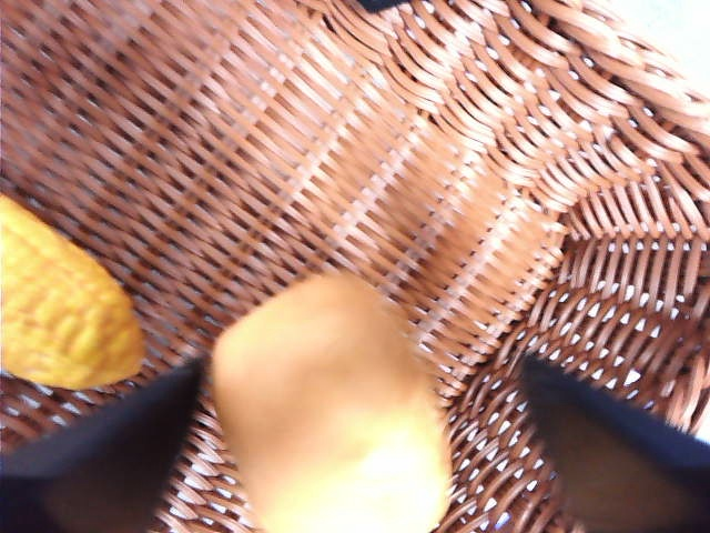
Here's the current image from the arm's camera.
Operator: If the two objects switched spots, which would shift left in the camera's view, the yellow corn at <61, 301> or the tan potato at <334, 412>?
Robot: the tan potato
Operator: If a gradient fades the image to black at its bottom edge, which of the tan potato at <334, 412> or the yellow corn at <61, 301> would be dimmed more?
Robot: the tan potato
